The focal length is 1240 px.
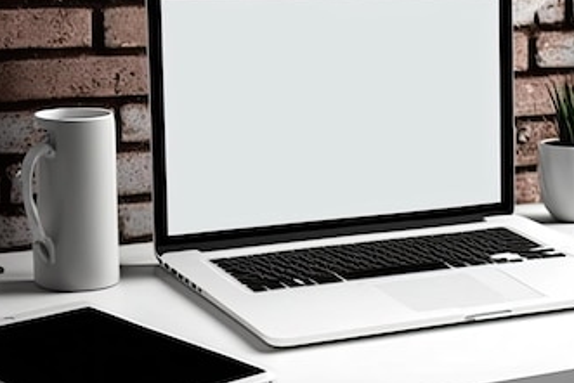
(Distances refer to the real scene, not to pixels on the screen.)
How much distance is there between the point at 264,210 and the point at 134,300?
0.24 m

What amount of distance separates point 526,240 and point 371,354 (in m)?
0.47

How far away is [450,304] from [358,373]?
0.21 meters

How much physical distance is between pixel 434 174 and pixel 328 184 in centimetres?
16

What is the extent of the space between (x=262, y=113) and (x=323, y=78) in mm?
101

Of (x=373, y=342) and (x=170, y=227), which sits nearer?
(x=373, y=342)

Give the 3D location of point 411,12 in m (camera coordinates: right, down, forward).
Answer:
(0.17, -0.25, 1.72)

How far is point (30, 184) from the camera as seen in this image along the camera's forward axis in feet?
4.98

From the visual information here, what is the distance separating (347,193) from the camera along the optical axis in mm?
1691

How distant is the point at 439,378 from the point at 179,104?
571mm

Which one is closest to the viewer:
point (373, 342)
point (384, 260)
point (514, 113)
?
point (373, 342)

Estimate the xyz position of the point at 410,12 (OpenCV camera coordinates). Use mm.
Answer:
(172, -249, 1715)

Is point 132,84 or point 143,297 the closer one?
point 143,297

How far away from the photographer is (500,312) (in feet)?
4.44

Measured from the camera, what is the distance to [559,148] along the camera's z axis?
5.95 feet

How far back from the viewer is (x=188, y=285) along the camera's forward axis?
4.94ft

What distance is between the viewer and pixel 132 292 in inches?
59.8

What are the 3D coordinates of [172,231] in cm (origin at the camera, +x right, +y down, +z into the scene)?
(-15, 5, 159)

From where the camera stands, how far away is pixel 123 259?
5.50 ft

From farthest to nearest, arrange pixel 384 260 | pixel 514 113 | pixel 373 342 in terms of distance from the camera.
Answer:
pixel 514 113 > pixel 384 260 > pixel 373 342

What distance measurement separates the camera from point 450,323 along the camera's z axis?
52.7 inches

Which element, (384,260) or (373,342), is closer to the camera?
(373,342)

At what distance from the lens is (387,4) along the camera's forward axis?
5.57 feet
